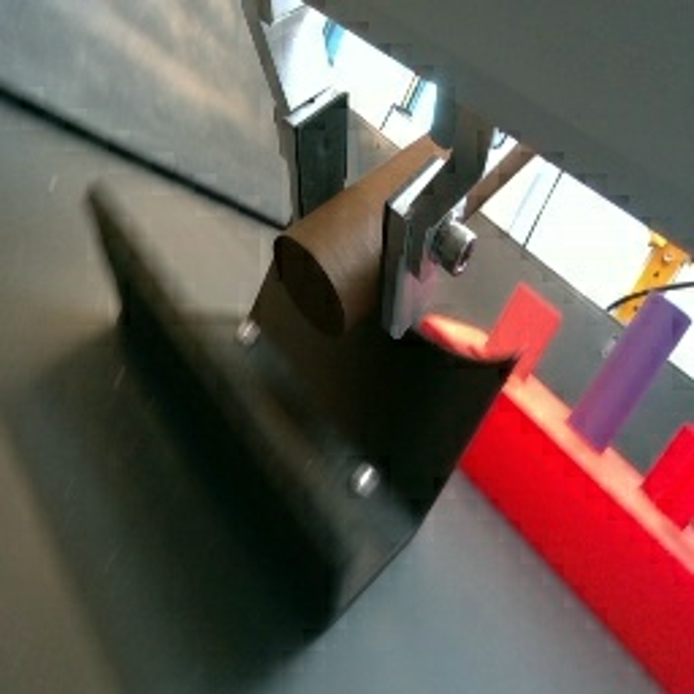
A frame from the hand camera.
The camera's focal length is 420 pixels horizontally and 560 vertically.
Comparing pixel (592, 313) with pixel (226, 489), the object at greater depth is pixel (592, 313).
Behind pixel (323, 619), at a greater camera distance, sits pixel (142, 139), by 0.205 m.
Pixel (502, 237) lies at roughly 0.594 m from the camera.
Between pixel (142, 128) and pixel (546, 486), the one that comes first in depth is pixel (546, 486).
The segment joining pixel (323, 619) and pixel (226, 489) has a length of 0.043 m.
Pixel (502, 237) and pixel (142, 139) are 0.468 m apart.
